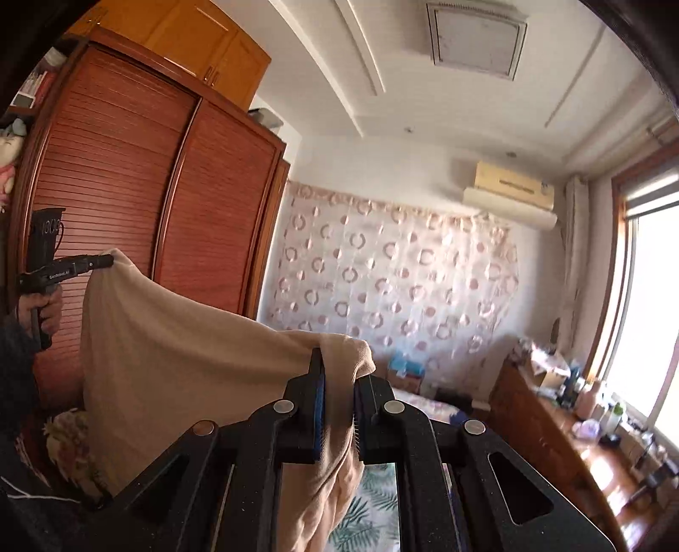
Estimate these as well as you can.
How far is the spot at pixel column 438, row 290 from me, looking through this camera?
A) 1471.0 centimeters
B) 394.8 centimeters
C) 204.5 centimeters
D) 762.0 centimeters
C
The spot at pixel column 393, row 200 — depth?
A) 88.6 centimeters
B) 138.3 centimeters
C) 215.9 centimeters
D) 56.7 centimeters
C
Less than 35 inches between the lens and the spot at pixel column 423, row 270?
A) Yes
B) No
B
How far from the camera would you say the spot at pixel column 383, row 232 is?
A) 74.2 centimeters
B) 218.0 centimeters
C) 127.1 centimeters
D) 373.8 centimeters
B
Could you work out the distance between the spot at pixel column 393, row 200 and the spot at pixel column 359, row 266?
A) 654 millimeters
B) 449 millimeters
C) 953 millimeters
A
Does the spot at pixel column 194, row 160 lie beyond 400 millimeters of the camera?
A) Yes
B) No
A
